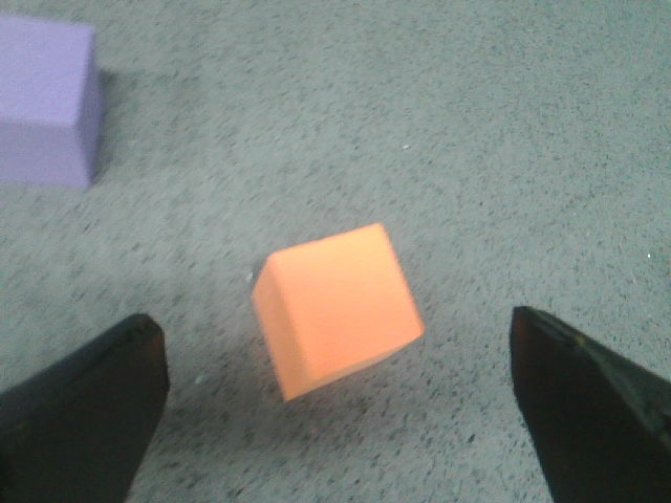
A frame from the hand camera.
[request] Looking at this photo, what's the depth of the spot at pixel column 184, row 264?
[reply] That's 286 mm.
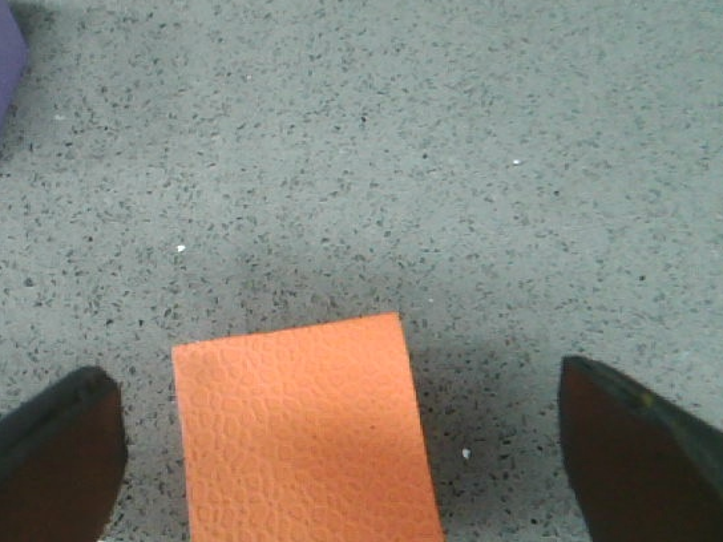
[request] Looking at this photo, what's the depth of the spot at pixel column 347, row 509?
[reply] That's 156 mm.
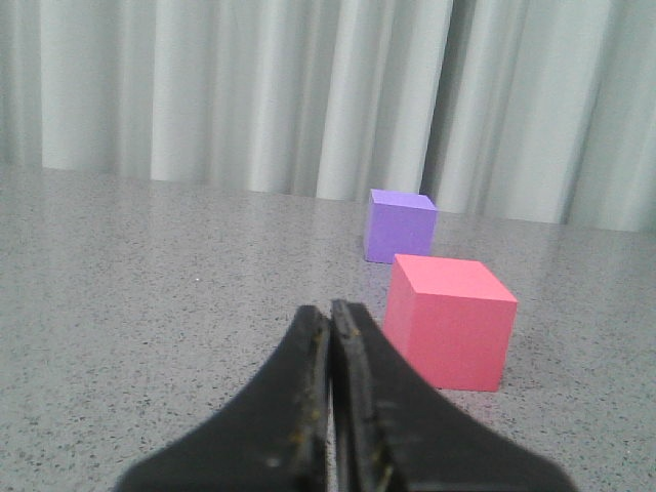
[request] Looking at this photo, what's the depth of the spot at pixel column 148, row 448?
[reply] That's 229 mm.
